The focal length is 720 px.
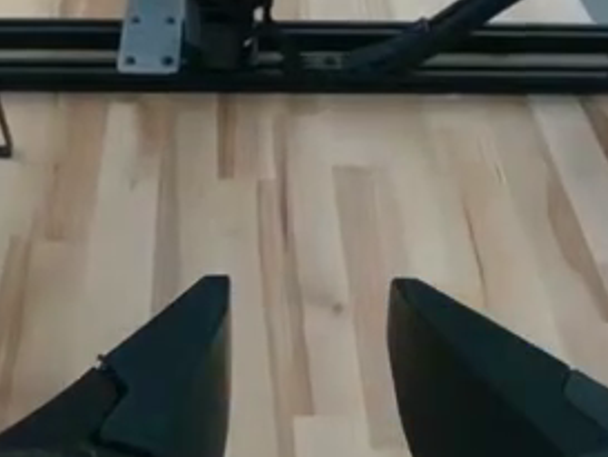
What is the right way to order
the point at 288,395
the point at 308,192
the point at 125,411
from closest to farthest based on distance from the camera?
1. the point at 125,411
2. the point at 288,395
3. the point at 308,192

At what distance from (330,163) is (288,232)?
7.5cm

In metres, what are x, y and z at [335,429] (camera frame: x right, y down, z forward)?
(0.017, 0.116, 0.432)

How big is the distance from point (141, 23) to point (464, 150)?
0.932 feet

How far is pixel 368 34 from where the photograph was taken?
61.9 cm

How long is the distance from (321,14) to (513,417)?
63.0cm

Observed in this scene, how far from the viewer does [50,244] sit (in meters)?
0.485

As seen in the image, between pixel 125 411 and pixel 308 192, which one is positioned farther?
pixel 308 192

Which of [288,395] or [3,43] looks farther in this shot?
[3,43]

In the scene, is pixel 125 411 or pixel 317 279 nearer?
pixel 125 411

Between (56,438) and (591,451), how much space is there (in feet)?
0.144

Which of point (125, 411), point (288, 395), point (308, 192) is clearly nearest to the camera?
point (125, 411)

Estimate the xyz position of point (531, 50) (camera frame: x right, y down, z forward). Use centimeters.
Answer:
(19.9, -15.8, 64.5)

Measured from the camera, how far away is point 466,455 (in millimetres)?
81

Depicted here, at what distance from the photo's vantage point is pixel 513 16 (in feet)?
2.233

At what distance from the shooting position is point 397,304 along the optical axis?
4.07 inches

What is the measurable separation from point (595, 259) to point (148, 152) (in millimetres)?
335

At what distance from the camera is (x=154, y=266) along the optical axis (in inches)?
19.09

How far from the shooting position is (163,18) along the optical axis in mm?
589

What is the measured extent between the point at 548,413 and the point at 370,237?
453 millimetres

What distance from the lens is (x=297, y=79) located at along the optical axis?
593mm

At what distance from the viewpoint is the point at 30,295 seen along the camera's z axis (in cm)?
46.0

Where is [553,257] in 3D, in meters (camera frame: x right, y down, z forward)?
(0.175, 0.019, 0.527)
